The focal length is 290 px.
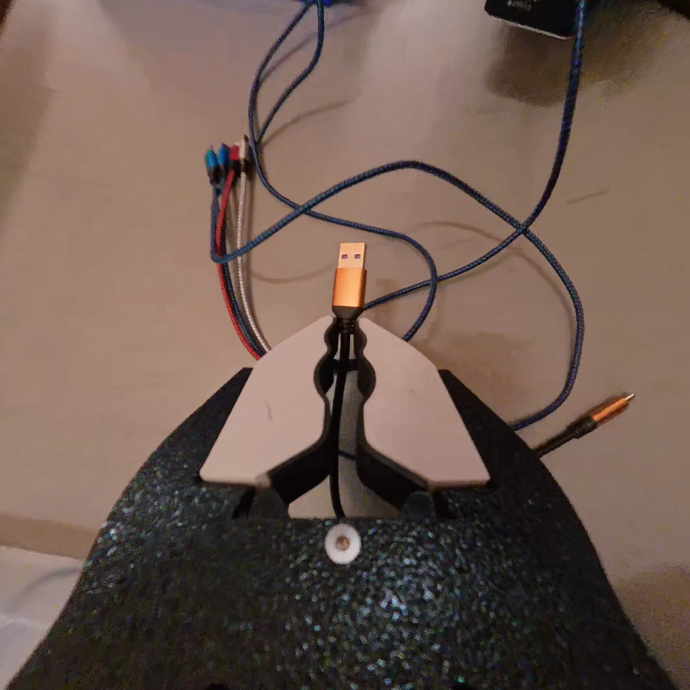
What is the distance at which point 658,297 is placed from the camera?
0.175 metres

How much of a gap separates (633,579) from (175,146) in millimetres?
402

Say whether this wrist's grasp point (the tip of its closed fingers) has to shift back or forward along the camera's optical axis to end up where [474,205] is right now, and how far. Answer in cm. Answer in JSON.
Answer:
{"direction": "forward", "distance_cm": 5.1}

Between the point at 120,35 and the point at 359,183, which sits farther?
the point at 120,35

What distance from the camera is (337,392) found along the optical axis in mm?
140

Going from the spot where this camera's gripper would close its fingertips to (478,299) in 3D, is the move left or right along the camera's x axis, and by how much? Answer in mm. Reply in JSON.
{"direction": "right", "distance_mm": 86}

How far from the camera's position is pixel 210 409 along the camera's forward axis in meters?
0.079

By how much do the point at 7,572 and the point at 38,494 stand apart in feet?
0.163

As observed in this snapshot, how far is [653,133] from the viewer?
18.9 cm

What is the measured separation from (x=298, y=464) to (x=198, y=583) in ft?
0.088

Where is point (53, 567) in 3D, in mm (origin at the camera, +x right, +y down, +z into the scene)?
(-186, 142, 184)

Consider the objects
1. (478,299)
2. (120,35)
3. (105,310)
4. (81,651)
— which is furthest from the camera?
(120,35)

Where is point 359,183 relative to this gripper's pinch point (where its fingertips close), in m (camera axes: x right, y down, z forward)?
(0.011, -0.103, 0.060)

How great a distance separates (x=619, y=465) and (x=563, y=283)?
109 millimetres

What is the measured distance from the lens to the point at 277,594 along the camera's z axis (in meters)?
0.043

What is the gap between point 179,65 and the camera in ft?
0.755

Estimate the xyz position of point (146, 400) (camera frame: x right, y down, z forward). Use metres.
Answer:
(-0.135, 0.038, 0.196)

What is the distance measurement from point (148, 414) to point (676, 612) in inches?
12.67

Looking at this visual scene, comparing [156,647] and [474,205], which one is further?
[474,205]

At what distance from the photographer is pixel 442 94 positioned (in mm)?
207

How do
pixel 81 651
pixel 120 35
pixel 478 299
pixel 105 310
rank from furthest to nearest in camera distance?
pixel 120 35
pixel 105 310
pixel 478 299
pixel 81 651

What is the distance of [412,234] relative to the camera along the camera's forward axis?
19.5 centimetres

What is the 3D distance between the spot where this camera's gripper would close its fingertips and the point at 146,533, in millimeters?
107

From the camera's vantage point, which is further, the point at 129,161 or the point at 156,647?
the point at 129,161

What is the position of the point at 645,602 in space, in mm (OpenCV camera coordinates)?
(159, 136, 153)

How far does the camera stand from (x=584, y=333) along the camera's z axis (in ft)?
0.577

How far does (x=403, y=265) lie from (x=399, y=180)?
0.203 ft
